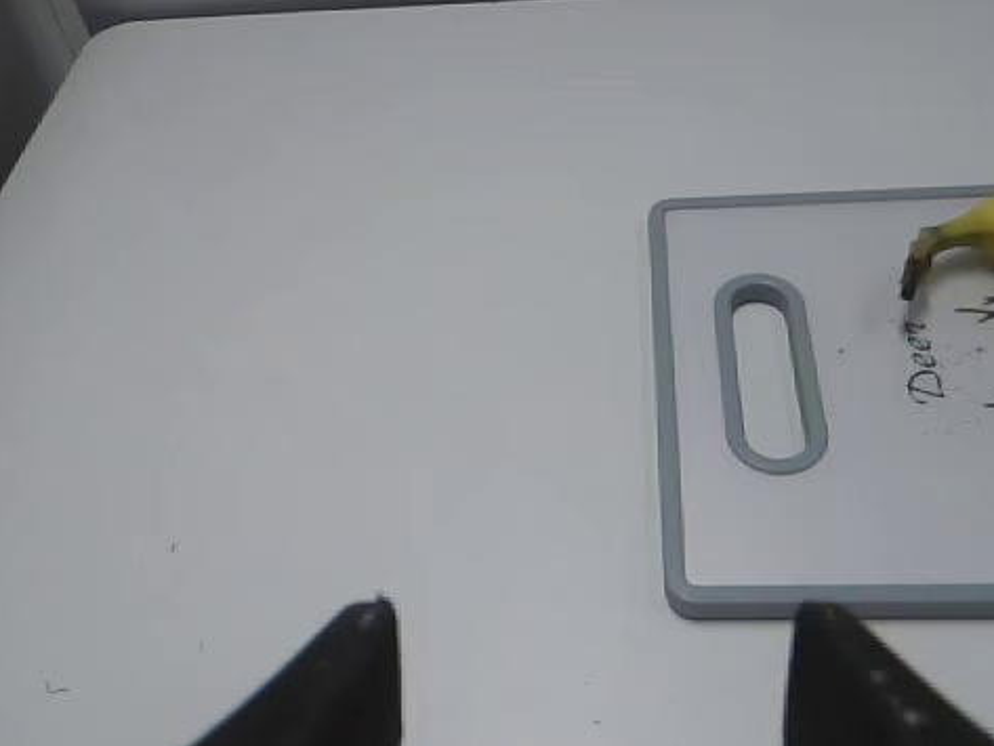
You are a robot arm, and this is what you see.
1. Work out how far the board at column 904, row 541 is from the camera's viewpoint.
38.1 centimeters from the camera.
2. So is the board left of the fingers, or right of them?
Hmm, right.
